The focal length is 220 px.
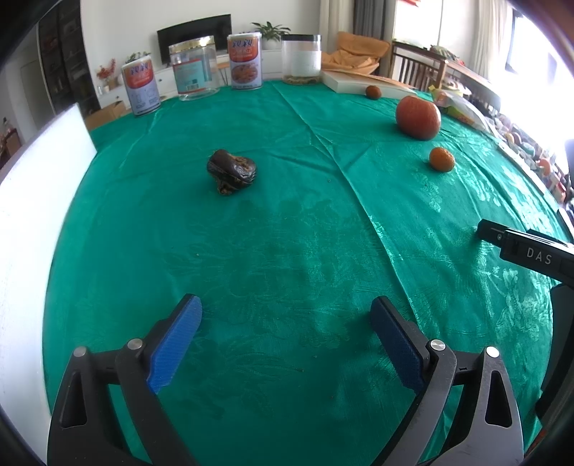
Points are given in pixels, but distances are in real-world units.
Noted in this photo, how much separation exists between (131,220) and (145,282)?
2.59 inches

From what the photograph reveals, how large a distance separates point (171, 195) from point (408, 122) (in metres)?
0.287

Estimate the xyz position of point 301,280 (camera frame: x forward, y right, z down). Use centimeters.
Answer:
(12.4, 1.0, 2.5)

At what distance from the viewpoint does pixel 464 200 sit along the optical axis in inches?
6.69

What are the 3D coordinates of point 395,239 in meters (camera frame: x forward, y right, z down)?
(0.141, 0.078, 0.002)

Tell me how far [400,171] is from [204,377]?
0.231 metres

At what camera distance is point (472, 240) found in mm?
140

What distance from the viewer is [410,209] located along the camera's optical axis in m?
0.159

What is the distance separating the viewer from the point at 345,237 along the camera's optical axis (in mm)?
142

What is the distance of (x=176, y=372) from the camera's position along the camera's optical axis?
0.090 m

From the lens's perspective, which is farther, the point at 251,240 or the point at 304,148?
the point at 304,148

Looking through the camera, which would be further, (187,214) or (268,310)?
(187,214)

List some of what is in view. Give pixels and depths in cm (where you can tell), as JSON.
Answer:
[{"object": "big round orange-red fruit", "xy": [418, 117], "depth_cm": 21.3}, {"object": "small orange", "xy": [441, 159], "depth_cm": 18.5}, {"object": "green tablecloth", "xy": [287, 251], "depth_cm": 13.6}, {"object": "flat white box", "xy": [344, 82], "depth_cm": 33.1}, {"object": "white board", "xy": [32, 214]}, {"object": "clear tub", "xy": [301, 59]}]

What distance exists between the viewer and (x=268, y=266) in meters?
0.130

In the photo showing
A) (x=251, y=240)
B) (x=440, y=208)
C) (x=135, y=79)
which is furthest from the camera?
(x=135, y=79)

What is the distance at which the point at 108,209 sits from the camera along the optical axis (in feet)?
0.535

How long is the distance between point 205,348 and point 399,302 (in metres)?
0.111

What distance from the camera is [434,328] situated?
102mm
